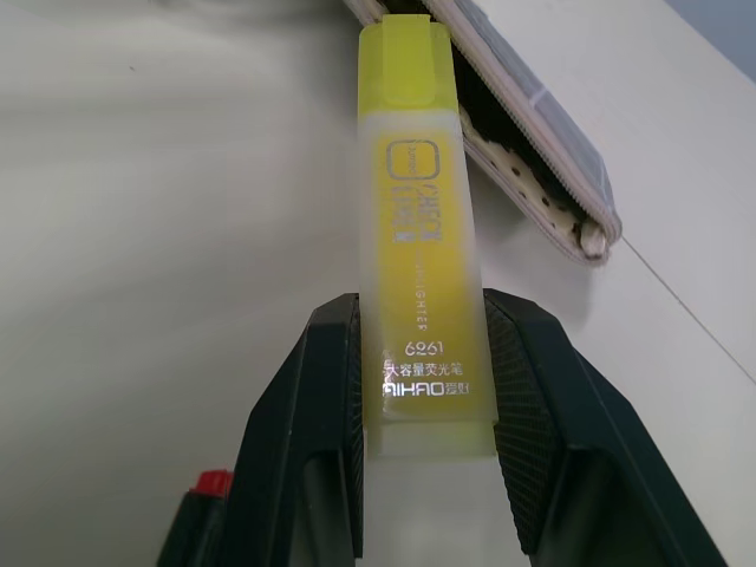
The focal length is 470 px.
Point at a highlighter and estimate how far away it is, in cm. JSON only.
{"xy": [429, 395], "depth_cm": 7.8}
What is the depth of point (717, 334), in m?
0.22
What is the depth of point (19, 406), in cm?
9.8
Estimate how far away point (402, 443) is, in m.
0.08
